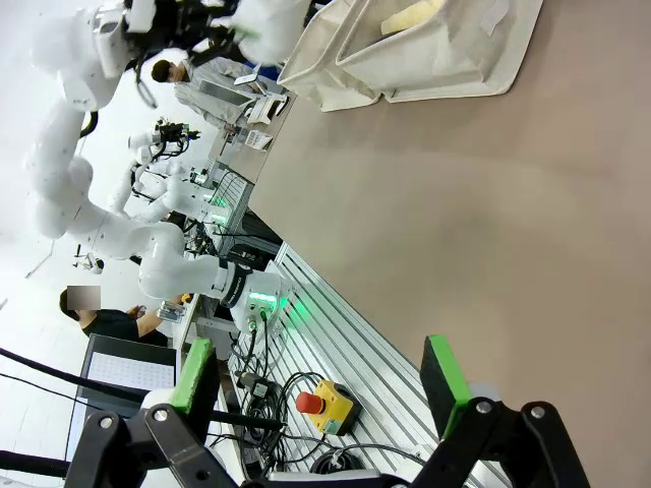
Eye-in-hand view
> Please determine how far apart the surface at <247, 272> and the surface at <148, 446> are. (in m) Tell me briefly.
Just about 0.953m.
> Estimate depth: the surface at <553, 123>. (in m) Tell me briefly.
That's 0.305m.
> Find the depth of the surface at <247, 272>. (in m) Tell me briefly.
About 1.023m.
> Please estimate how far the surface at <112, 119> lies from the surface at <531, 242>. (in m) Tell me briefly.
Somewhere around 5.528m.
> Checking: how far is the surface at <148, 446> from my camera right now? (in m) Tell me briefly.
Looks like 0.085m.
